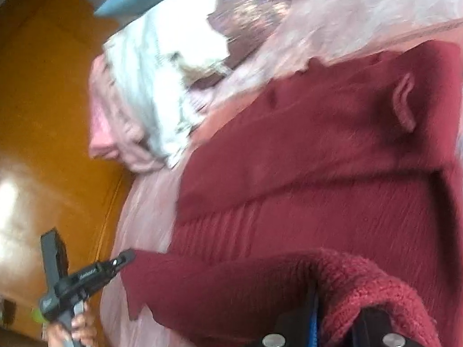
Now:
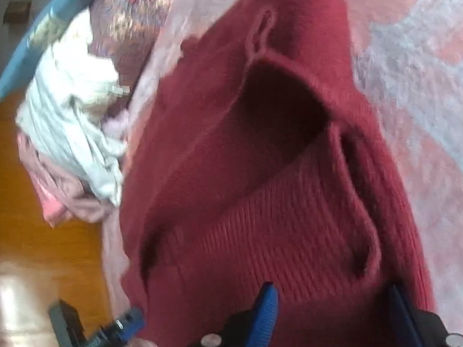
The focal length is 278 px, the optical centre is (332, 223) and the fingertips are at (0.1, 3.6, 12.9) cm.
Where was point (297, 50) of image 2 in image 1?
[426, 116]
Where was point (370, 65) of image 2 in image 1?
out of view
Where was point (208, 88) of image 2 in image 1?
[337, 108]
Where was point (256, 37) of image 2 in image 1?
[399, 94]
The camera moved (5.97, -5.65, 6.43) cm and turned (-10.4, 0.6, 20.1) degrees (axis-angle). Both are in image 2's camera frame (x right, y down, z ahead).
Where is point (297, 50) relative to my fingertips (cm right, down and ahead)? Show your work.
Same point in image 1: (426, 116)
Lens distortion: too large to triangulate
Depth: about 13.7 cm
Right of the camera: about -2.0 cm
Down from the camera: about -9.9 cm
Offset = (right, down, depth) - fingertips = (-2.0, -9.9, 13.7) - (0.1, 3.6, 12.9) = (-2.1, -13.5, 0.8) cm
If I closed now, would that point be between the fingertips? no
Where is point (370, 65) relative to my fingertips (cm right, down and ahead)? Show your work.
Same point in image 1: out of view, so can't triangulate
Depth: about 14.2 cm
Right of the camera: about 2.2 cm
Down from the camera: about -9.1 cm
Offset = (right, down, depth) - fingertips = (2.2, -9.1, 14.2) - (0.1, 3.6, 12.9) = (2.1, -12.7, 1.3) cm
If I closed now, would that point be between the fingertips? no
